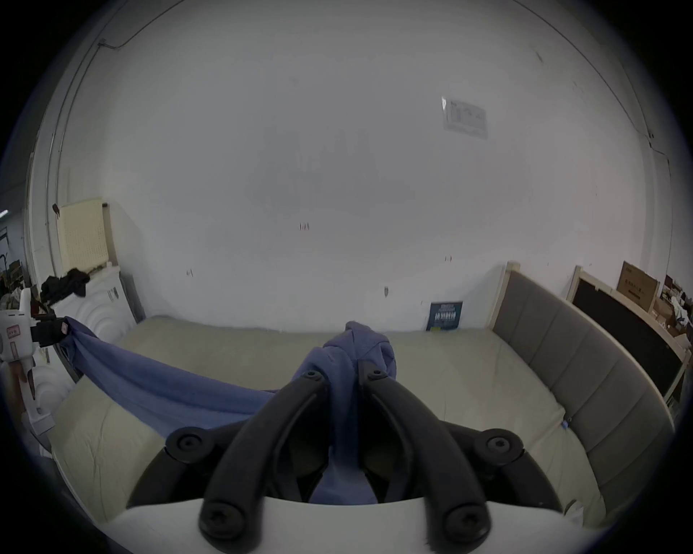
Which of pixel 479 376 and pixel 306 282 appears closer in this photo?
pixel 479 376

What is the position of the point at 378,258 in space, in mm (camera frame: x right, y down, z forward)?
(129, -77, 825)

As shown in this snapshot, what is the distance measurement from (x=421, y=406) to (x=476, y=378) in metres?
0.727

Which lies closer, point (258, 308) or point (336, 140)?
point (336, 140)

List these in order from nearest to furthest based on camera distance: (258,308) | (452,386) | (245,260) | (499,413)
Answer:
(499,413) → (452,386) → (245,260) → (258,308)

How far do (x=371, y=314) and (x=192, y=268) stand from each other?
3.025 feet

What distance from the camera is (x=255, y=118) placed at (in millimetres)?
615

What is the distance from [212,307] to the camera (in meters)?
0.915

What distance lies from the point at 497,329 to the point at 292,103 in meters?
1.341

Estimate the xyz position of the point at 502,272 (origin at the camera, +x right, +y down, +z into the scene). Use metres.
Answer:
(0.774, -0.023, 0.826)

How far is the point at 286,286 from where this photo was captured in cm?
87.1

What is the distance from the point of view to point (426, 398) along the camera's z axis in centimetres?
53.4

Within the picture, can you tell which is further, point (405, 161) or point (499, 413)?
point (405, 161)

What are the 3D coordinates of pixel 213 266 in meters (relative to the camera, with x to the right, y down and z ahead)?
(-0.630, -0.052, 0.840)

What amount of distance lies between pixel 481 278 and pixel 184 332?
4.918 ft

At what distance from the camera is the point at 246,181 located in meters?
0.712

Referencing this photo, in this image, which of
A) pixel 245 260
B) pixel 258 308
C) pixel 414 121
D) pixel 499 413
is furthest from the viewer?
pixel 258 308

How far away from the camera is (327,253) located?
819 millimetres

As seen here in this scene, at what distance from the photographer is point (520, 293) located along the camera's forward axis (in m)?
0.669

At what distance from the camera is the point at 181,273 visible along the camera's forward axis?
85.5 centimetres

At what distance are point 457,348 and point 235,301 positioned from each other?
103.0 cm

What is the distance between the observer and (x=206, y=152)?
65.4cm

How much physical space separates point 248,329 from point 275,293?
24.2cm
